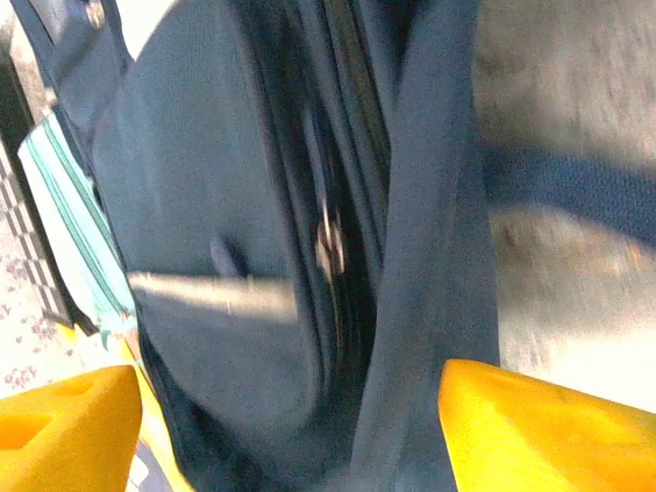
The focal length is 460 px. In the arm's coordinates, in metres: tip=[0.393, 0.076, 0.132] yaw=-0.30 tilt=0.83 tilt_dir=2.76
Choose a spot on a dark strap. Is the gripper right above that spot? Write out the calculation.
Dark strap: at (615, 198)
Where the gripper would land: (523, 226)
Error right in the image: about 0.026 m
Error up in the image: about 0.017 m
Image right, in the arm's axes = (cos(yaw), sin(yaw)) = (cos(-0.30), sin(-0.30)) = (0.955, -0.296)
Image up, in the arm's axes = (-sin(yaw), cos(yaw)) = (0.296, 0.955)
Move = error right * image right + error up * image up = 0.026 * (0.955, -0.296) + 0.017 * (0.296, 0.955) = (0.030, 0.009) m
Goal = tip + move = (0.393, 0.076) + (0.030, 0.009) = (0.423, 0.085) m
Length of the move = sqrt(0.030^2 + 0.009^2) = 0.031 m
Lined up (within 0.02 m)? 0.031 >= 0.02, so no
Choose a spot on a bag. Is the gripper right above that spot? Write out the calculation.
Bag: at (298, 95)
Where the gripper would land: (523, 226)
Error right in the image: about -0.052 m
Error up in the image: about 0.049 m
Image right, in the arm's axes = (cos(yaw), sin(yaw)) = (cos(-0.30), sin(-0.30)) = (0.955, -0.296)
Image up, in the arm's axes = (-sin(yaw), cos(yaw)) = (0.296, 0.955)
Move = error right * image right + error up * image up = -0.052 * (0.955, -0.296) + 0.049 * (0.296, 0.955) = (-0.035, 0.062) m
Goal = tip + move = (0.393, 0.076) + (-0.035, 0.062) = (0.358, 0.138) m
Length of the move = sqrt((-0.035)^2 + 0.062^2) = 0.071 m
Lined up (within 0.02 m)? 0.071 >= 0.02, so no
